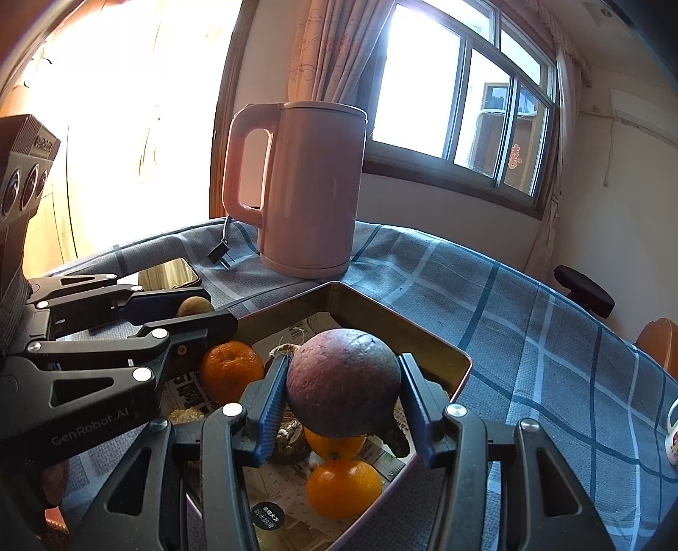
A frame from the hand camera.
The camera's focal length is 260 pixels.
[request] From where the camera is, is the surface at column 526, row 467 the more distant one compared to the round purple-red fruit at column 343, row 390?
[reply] no
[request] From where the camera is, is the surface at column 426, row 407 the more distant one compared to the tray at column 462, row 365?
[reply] no
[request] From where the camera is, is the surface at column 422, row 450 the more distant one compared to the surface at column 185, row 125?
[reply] no
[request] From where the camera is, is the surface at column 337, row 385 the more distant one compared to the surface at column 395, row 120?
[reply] no
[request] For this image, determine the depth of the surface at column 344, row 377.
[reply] 8.6 cm
